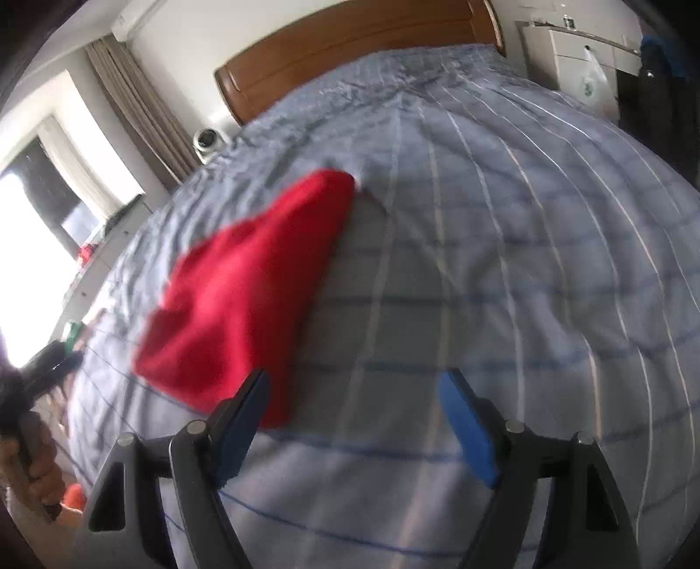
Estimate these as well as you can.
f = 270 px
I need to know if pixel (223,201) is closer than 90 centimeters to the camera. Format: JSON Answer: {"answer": true}
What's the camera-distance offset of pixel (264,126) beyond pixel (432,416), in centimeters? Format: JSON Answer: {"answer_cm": 92.8}
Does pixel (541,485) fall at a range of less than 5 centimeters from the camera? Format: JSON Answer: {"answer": false}
